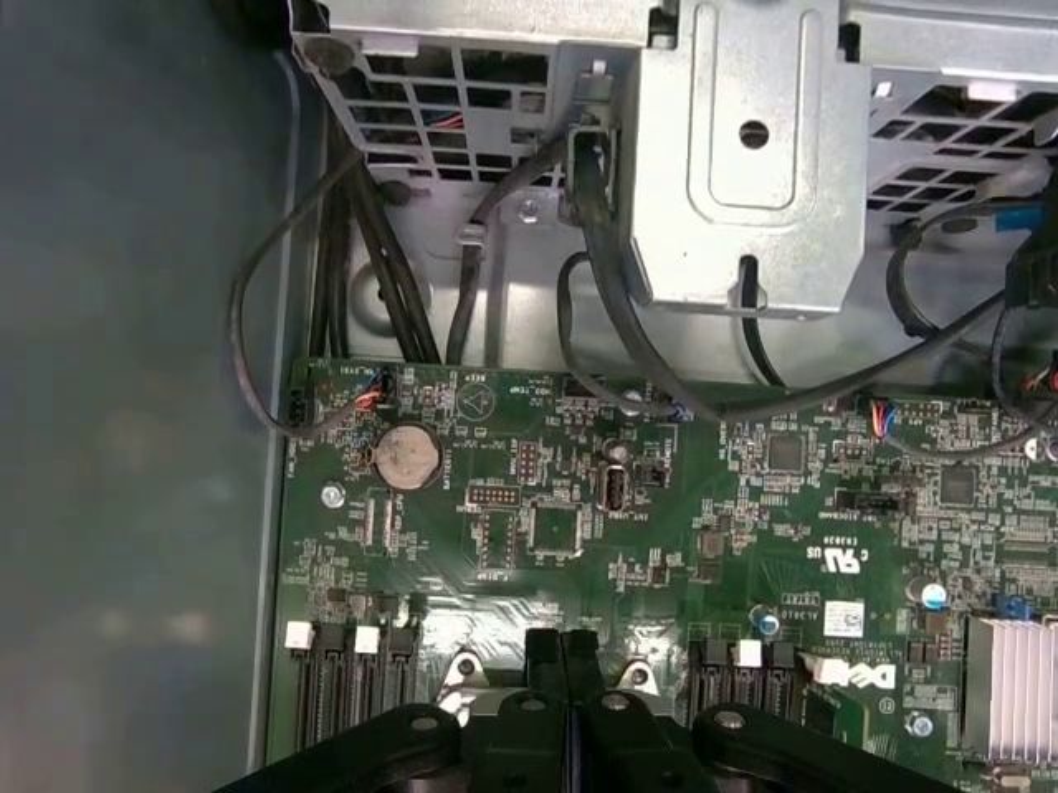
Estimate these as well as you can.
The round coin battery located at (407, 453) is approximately 2cm in width.
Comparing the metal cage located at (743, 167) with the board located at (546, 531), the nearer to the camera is the metal cage.
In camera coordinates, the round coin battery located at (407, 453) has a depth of 21cm.
